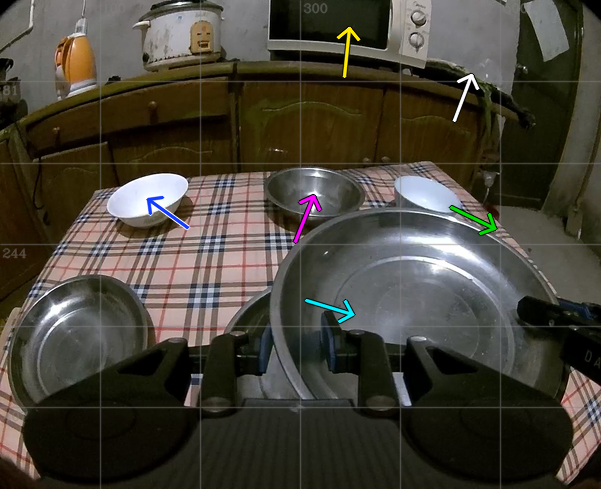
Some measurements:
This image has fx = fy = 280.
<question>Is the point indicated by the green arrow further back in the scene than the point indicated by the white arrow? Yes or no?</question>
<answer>No.</answer>
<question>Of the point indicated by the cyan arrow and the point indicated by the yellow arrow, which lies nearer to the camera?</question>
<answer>The point indicated by the cyan arrow.</answer>
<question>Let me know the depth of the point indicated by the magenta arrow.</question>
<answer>51.5 cm.</answer>
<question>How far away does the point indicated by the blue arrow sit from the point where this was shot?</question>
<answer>47.2 cm.</answer>
